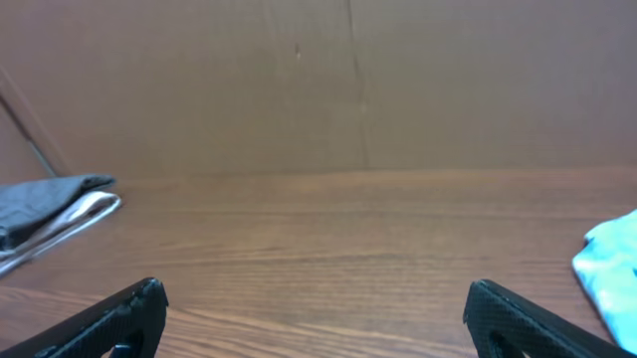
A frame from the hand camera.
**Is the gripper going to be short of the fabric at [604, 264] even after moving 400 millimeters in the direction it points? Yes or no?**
No.

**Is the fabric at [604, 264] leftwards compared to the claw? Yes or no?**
No.

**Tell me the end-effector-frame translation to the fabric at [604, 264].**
279 millimeters to the right / 134 millimeters down / 178 millimeters forward.

